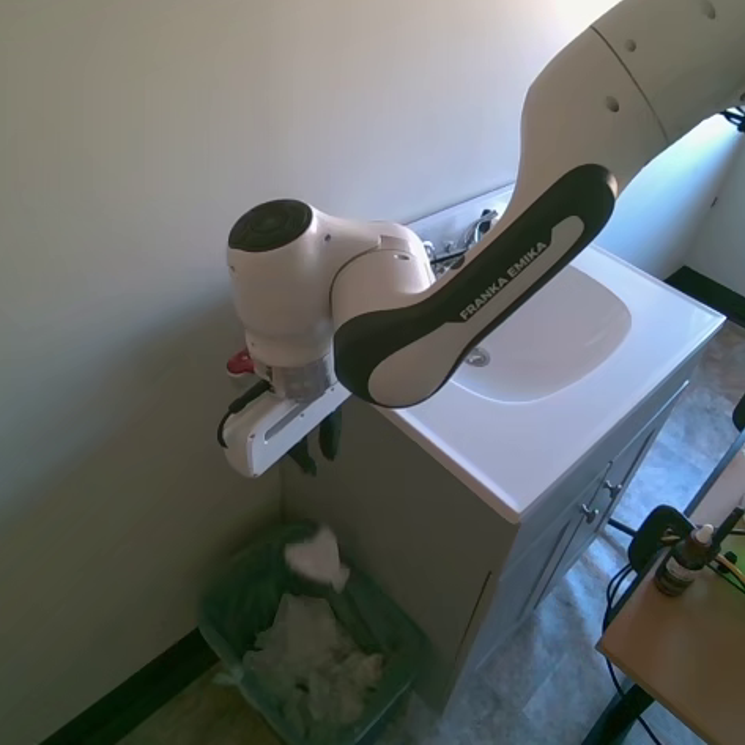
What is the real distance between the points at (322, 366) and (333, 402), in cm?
10.6
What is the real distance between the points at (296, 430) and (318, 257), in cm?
21.7
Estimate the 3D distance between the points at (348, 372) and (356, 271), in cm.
9.2
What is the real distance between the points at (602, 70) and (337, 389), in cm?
40.5
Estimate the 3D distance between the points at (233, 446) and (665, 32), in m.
0.50
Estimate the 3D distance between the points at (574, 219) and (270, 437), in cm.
36.1
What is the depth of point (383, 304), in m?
0.49
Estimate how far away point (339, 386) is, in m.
0.69
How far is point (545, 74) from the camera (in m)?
0.47
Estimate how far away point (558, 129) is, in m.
0.45
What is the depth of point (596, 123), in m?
0.45
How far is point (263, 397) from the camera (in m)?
0.61
